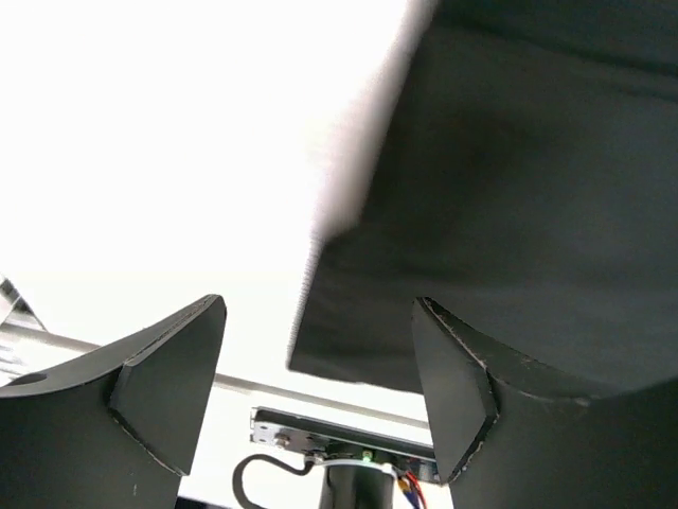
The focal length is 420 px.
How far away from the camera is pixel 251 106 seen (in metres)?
0.134

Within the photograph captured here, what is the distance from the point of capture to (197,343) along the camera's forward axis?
122mm

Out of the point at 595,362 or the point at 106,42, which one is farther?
the point at 595,362

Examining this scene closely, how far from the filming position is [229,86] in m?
0.130

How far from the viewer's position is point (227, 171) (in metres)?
0.157

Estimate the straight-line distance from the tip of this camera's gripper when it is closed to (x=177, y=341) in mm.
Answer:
55

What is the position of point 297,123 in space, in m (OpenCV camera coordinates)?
(-0.011, -0.044, 0.136)

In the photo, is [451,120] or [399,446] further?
[399,446]

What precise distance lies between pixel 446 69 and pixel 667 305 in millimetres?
140

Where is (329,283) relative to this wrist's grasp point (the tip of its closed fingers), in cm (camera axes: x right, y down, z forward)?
(0.5, -0.5, 4.9)

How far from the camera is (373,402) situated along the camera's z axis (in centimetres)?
30.0

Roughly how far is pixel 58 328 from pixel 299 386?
0.181 metres

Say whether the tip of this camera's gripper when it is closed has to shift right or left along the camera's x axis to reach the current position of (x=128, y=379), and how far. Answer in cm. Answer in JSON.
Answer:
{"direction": "left", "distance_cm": 3.5}

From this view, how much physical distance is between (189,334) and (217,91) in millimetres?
76

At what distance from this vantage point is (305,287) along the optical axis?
0.205 meters

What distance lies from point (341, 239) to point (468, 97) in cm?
7.6

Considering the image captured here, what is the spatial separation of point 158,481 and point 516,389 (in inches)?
3.23

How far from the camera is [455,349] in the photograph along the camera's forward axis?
9.7cm

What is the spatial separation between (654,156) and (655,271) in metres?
0.056

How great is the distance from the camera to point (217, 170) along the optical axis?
15.7 centimetres

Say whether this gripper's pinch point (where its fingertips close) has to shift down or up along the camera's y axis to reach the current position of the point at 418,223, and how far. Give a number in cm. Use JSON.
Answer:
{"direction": "up", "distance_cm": 3.0}

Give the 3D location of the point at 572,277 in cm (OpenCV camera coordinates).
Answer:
(9.7, 0.8, 16.6)

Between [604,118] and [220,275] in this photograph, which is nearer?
[604,118]

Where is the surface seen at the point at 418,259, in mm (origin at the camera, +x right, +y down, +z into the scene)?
(37, 0, 174)

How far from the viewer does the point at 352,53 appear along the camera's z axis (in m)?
0.115

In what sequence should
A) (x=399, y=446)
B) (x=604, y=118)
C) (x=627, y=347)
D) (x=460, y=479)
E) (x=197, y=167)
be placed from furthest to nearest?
(x=399, y=446) → (x=627, y=347) → (x=197, y=167) → (x=604, y=118) → (x=460, y=479)

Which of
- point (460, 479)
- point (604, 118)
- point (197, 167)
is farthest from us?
point (197, 167)
